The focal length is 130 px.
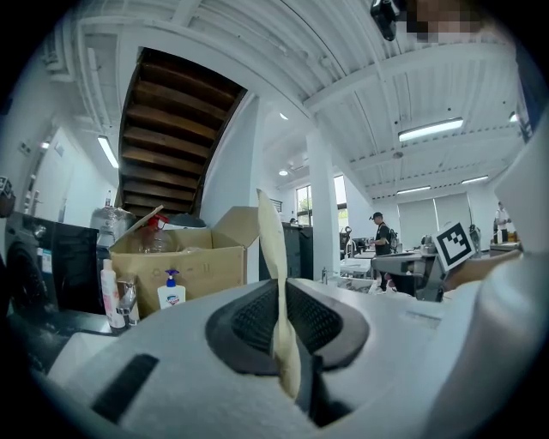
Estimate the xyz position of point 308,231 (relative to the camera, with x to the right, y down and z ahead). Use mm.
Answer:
(396, 186, 1657)

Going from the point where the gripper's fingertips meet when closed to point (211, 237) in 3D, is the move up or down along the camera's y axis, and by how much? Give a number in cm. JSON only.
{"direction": "down", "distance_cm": 10.5}

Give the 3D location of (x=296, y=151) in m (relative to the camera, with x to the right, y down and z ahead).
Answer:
(0.796, -2.885, 5.229)

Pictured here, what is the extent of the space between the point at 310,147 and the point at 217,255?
1.729 m

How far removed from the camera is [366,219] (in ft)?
16.422

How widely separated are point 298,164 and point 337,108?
16.235 feet

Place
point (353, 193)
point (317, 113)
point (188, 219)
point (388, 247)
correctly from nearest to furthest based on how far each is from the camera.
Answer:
point (188, 219), point (317, 113), point (388, 247), point (353, 193)

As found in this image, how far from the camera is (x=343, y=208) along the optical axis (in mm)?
5426

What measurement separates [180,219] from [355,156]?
3273 millimetres

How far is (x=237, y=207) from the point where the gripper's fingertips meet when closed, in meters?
0.951

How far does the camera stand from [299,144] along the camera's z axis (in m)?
4.732

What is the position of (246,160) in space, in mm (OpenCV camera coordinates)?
(-264, -480, 1023)

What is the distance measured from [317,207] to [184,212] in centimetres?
214.3

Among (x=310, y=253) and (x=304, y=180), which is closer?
(x=310, y=253)

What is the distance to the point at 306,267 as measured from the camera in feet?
5.032

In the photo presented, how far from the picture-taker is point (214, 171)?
72.19 inches

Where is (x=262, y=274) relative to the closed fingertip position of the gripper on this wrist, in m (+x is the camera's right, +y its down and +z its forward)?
(-0.148, 0.452, 0.973)

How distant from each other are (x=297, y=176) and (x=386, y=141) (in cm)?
500.7

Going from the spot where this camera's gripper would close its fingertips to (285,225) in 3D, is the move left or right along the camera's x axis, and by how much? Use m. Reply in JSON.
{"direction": "right", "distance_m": 0.058}

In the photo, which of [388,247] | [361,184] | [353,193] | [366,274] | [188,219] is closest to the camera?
[188,219]

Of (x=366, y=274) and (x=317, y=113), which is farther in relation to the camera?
(x=317, y=113)

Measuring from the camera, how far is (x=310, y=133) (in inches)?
64.06

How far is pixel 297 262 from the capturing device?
1.312 m

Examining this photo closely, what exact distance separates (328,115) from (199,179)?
84.66 inches

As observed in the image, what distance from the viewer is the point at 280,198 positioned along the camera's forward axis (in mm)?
7490

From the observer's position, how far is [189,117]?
1137mm

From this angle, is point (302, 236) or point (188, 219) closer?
point (188, 219)
